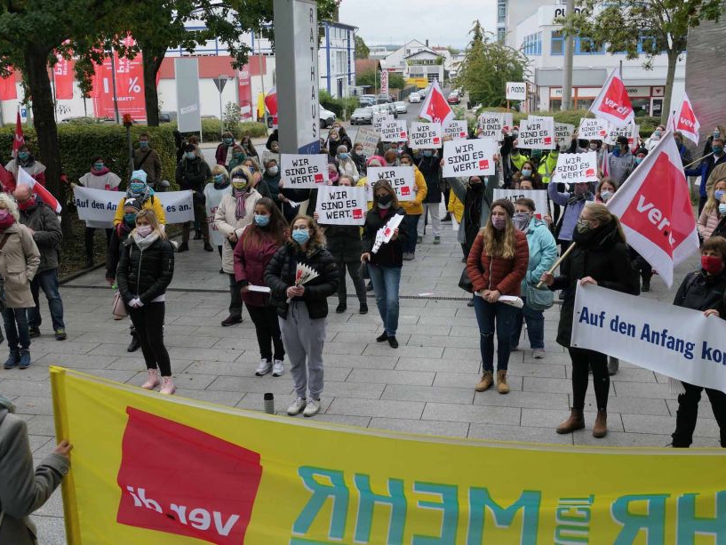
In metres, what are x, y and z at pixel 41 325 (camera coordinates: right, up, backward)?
(-4.06, -0.67, -10.71)

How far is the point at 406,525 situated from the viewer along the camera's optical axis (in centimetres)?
380

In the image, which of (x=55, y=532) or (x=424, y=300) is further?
(x=424, y=300)

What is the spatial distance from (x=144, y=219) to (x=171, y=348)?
7.44 feet

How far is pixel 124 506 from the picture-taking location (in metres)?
4.14

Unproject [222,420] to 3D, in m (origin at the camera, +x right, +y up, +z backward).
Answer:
(-0.66, -0.69, -3.99)

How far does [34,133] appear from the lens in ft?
60.4

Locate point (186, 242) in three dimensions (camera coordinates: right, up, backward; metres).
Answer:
(-3.19, 0.55, -15.31)

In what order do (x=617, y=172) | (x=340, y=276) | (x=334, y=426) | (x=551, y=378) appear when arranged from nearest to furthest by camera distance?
(x=334, y=426)
(x=551, y=378)
(x=340, y=276)
(x=617, y=172)

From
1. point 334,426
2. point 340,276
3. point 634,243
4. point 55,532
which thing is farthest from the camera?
point 340,276

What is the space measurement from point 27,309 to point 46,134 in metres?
5.42

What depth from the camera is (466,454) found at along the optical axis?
12.3 feet

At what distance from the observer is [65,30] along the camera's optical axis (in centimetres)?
1263

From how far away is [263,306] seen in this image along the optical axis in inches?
328

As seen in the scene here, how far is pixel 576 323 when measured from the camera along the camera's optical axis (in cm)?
648

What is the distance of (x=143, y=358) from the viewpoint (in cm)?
940

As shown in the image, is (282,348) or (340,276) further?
(340,276)

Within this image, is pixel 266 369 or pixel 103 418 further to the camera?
pixel 266 369

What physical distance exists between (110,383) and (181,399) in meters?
0.38

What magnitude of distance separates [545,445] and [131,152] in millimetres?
12758

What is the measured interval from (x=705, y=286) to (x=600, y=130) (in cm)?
1102

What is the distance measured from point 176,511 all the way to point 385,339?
19.1 feet

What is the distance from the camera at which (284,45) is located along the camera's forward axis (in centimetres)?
1198
